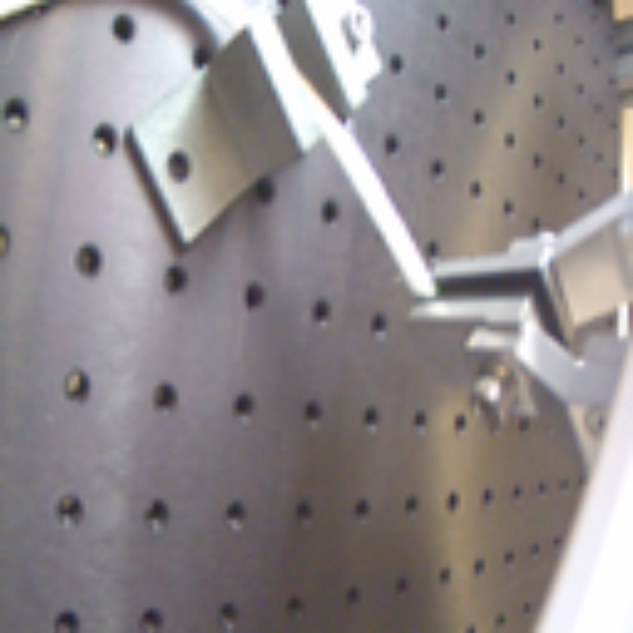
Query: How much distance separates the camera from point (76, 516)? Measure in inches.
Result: 5.1 in
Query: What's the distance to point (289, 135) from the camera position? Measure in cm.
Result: 13.2 cm
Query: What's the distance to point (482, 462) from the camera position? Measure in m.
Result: 0.224 m
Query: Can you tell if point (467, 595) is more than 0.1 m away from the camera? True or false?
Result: true
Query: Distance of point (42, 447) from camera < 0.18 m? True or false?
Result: true
